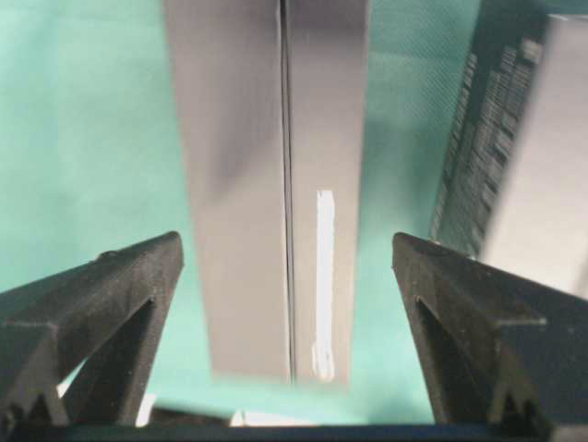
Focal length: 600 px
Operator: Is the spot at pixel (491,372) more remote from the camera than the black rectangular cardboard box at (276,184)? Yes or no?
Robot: No.
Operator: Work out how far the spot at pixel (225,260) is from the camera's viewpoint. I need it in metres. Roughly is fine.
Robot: Roughly 0.21 m.
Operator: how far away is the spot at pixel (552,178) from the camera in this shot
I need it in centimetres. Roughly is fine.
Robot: Roughly 18 cm.
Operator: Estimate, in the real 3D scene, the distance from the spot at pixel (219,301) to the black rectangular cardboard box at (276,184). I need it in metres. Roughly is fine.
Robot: Roughly 0.05 m.
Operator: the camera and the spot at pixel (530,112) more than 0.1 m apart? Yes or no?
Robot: Yes.
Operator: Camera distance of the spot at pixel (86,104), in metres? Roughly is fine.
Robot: Roughly 0.28 m.
